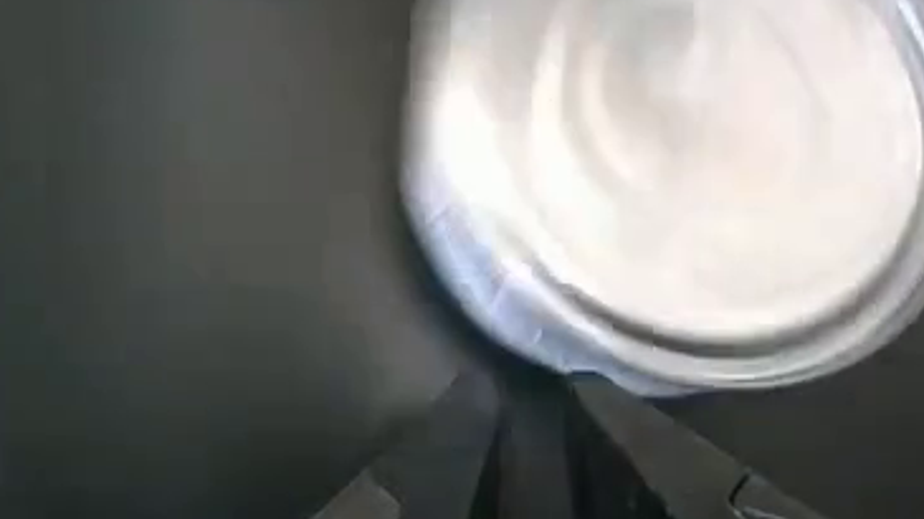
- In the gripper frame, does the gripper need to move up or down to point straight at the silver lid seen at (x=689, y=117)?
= up
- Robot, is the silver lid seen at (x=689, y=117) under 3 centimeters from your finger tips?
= no
